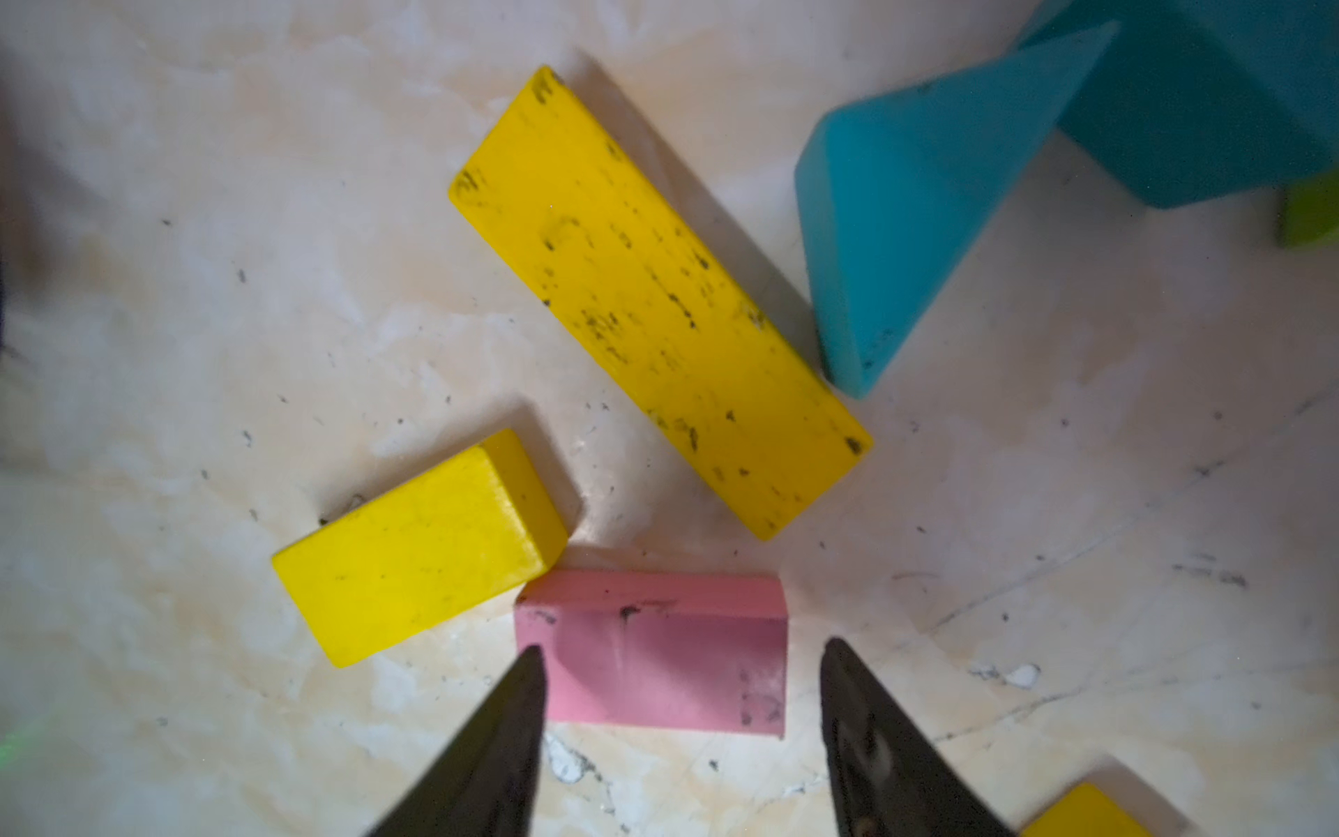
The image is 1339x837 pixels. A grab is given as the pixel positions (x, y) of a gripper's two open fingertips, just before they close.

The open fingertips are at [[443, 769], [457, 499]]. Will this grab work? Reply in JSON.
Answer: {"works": false, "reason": "finger_hits_object"}

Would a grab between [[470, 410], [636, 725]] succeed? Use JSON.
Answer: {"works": true}

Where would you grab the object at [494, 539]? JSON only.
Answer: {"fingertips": [[474, 664], [491, 363]]}

